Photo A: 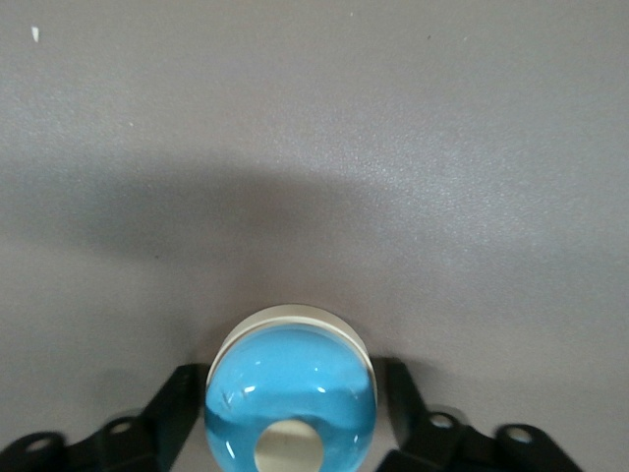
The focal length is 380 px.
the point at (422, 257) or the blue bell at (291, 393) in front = the blue bell at (291, 393)
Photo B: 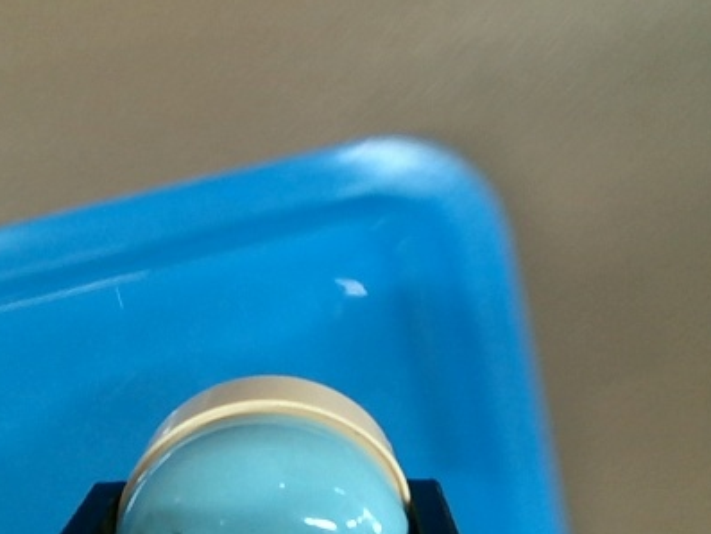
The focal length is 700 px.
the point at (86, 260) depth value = 184 mm
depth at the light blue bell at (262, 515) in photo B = 120 mm
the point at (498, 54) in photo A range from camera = 136 mm
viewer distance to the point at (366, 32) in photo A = 135 mm
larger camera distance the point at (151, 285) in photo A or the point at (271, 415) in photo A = the point at (151, 285) in photo A
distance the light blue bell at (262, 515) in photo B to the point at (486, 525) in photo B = 126 mm
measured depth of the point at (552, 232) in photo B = 234 mm
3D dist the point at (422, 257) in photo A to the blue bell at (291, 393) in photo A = 69 mm
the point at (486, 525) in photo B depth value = 225 mm
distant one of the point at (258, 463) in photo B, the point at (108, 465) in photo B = the point at (108, 465) in photo B
